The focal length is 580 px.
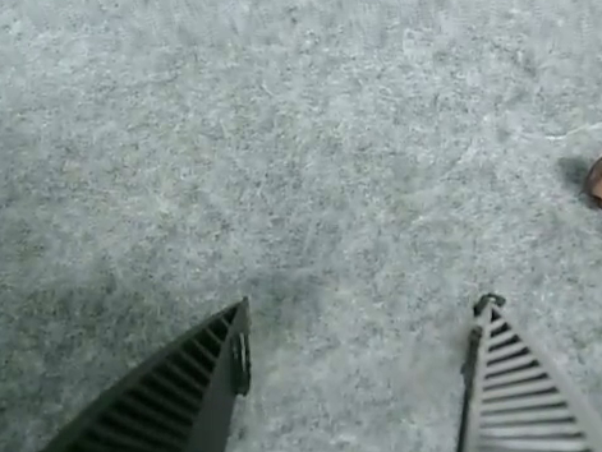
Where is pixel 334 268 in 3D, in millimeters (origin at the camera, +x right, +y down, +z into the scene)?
(11, 15, 197)

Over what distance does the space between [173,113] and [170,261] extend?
65mm

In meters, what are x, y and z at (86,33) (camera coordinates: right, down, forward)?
(-0.094, -0.085, 0.252)

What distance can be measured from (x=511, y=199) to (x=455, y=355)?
0.205 ft

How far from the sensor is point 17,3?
26.2cm

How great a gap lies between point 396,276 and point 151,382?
0.11 meters

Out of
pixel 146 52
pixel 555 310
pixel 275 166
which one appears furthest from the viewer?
pixel 146 52

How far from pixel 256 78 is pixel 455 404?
0.478ft

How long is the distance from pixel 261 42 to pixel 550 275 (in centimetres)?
14.7

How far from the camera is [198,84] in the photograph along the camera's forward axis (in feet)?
0.78

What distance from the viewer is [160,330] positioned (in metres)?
0.19

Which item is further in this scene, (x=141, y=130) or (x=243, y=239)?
(x=141, y=130)

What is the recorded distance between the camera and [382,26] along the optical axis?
25.0 centimetres

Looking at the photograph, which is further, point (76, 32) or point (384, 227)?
point (76, 32)

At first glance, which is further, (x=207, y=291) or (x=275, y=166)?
(x=275, y=166)

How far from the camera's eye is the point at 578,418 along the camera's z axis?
9.0 centimetres

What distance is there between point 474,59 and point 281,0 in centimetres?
8.8

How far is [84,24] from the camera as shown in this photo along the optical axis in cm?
25.4

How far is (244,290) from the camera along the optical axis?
0.635 ft

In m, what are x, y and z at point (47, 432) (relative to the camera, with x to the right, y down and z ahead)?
(-0.077, 0.063, 0.175)

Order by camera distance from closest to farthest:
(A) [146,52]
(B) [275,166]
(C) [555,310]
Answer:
(C) [555,310] < (B) [275,166] < (A) [146,52]

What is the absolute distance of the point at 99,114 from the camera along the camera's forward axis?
0.23m

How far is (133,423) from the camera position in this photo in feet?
0.30
